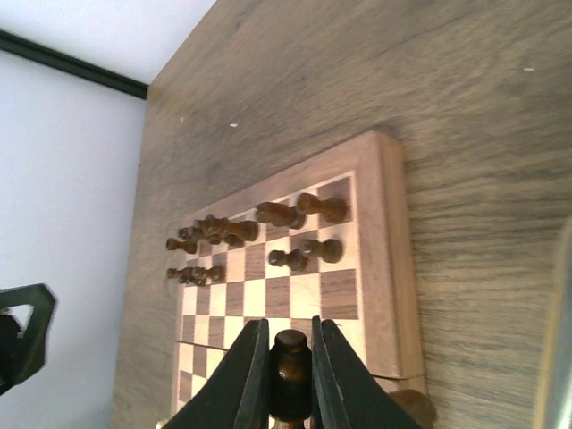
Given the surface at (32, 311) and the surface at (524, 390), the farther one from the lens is the surface at (32, 311).
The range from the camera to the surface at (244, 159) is 38.4 cm.
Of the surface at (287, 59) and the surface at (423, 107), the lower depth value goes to the surface at (423, 107).
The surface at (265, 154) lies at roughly 35.2 cm from the camera.
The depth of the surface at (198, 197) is 46.3 cm.
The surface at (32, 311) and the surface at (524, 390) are 26.2 cm apart.
